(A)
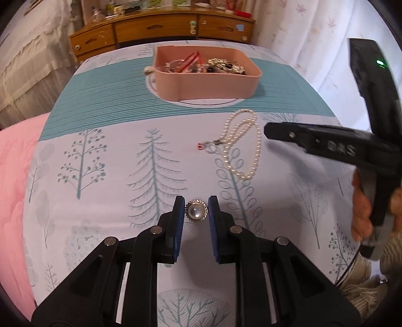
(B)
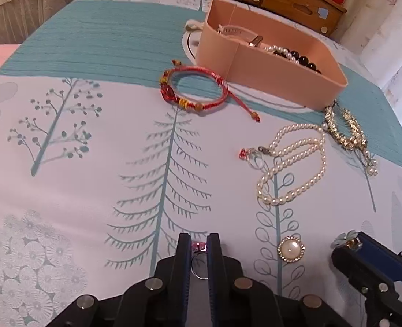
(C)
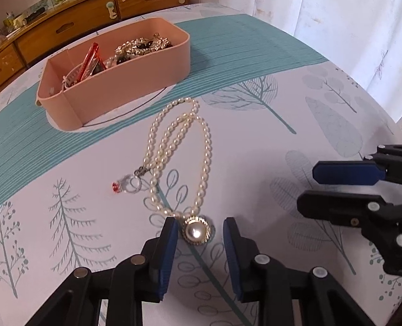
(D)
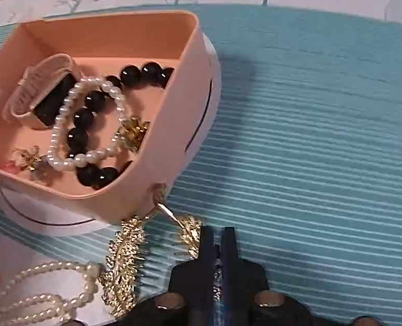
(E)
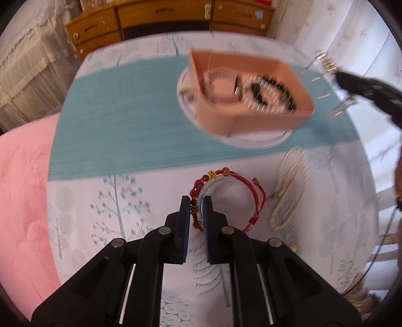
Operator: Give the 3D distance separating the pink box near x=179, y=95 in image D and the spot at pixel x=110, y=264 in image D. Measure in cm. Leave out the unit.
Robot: 9.7
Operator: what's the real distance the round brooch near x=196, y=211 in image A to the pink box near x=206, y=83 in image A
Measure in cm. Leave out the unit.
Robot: 17.3
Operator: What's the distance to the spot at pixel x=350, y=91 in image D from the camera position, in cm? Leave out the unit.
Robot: 18.1
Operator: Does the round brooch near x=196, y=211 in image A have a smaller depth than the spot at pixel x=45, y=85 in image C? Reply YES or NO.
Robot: YES
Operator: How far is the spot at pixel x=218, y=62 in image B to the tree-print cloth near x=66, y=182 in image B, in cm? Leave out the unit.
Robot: 17.2
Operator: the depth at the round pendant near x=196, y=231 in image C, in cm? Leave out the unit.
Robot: 12.6
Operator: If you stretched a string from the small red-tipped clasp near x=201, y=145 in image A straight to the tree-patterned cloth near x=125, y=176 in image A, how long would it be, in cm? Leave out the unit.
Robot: 9.5
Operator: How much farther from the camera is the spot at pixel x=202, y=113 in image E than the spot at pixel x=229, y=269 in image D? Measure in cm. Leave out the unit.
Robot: 8.0
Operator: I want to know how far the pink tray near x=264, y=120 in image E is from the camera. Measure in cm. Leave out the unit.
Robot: 16.9
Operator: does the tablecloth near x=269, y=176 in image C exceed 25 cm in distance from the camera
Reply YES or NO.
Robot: NO
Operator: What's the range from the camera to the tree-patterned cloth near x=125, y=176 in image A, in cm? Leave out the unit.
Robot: 16.0
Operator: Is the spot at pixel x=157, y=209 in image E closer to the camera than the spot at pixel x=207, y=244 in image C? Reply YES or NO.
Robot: NO
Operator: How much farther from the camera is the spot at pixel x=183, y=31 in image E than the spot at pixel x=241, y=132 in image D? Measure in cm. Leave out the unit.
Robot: 45.6
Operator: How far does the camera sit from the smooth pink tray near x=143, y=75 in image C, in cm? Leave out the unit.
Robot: 17.3
